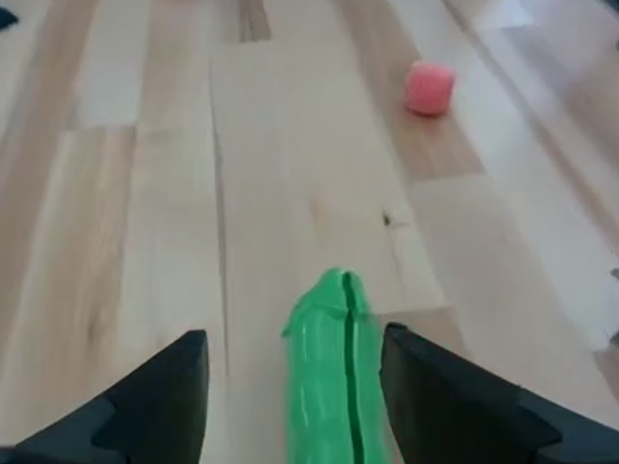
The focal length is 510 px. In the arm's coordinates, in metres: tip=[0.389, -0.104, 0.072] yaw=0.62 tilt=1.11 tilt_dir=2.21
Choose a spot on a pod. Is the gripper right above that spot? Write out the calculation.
Pod: pixel (332, 397)
Where the gripper would land: (286, 449)
Error right in the image ≈ 0.015 m
Error up in the image ≈ 0.012 m
Image right, in the arm's axes = (cos(yaw), sin(yaw)) = (cos(0.62), sin(0.62)) = (0.814, 0.581)
Image up, in the arm's axes = (-sin(yaw), cos(yaw)) = (-0.581, 0.814)
Move = error right × image right + error up × image up = 0.015 × (0.814, 0.581) + 0.012 × (-0.581, 0.814) = (0.005, 0.018) m
Goal = tip + move = (0.389, -0.104) + (0.005, 0.018) = (0.394, -0.086) m
Distance to move = √(0.005² + 0.018²) = 0.019 m
Lined up (within 0.02 m)? 0.019 < 0.02, so yes
